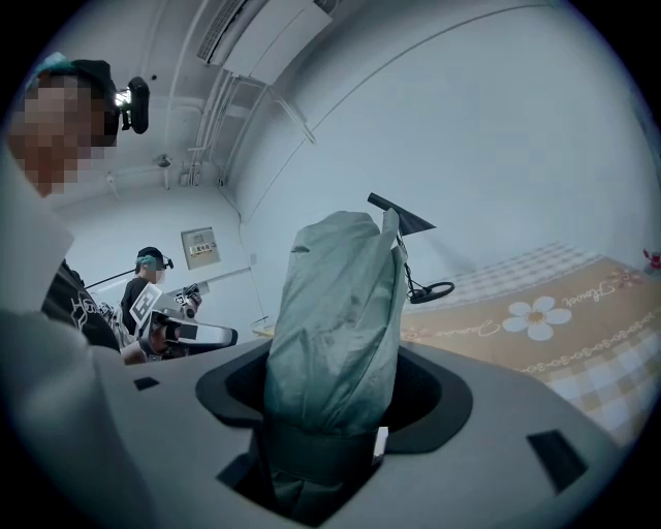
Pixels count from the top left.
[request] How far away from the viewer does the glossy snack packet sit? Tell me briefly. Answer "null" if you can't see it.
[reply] null
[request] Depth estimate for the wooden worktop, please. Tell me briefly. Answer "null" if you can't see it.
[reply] null
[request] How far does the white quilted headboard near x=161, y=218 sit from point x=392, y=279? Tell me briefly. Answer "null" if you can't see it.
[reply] null
